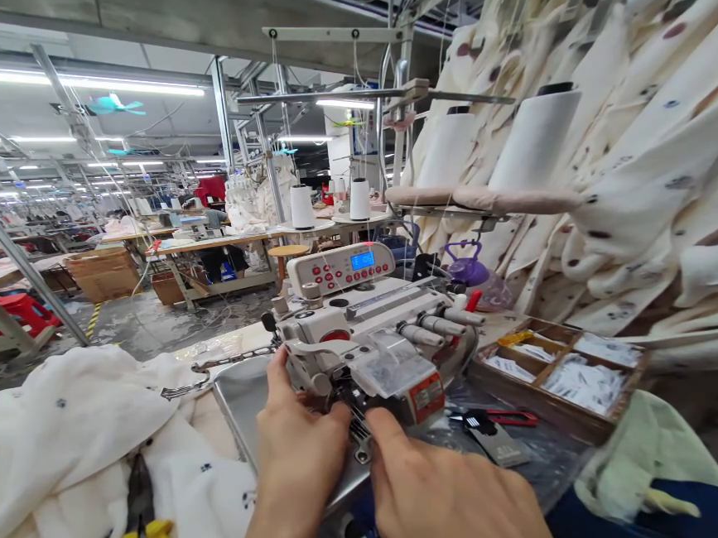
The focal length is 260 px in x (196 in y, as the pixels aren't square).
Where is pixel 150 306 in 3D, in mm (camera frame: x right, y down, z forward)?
(-2103, 495, 2254)

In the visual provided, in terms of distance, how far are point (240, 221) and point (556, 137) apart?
205.4cm

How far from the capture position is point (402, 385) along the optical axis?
159 mm

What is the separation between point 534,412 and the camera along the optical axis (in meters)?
0.364

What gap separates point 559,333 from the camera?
1.673 feet

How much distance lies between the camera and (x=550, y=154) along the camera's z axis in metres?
0.419

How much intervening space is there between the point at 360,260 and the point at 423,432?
0.918 ft

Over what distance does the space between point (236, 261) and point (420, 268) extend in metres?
2.342

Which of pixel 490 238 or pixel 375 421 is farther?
pixel 490 238

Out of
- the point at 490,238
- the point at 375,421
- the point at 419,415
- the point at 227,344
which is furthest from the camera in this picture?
the point at 490,238

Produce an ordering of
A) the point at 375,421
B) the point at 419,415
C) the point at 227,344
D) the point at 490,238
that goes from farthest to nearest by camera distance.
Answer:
the point at 490,238, the point at 227,344, the point at 419,415, the point at 375,421

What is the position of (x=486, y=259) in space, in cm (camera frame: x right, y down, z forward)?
(29.6, -2.9, 69.5)

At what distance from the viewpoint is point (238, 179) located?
2399 millimetres

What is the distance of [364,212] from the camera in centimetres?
59.3

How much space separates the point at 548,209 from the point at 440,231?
407mm

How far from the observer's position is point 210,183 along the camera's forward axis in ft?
10.194

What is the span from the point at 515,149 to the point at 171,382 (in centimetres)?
67.9

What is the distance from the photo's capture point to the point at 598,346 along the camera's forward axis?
456 mm

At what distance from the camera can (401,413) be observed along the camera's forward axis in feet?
0.920

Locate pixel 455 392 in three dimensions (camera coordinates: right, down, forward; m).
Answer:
(0.134, 0.234, 0.392)

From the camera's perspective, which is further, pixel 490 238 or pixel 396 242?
pixel 490 238

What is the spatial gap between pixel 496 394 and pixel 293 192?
0.547 meters

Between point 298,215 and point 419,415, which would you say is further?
point 298,215
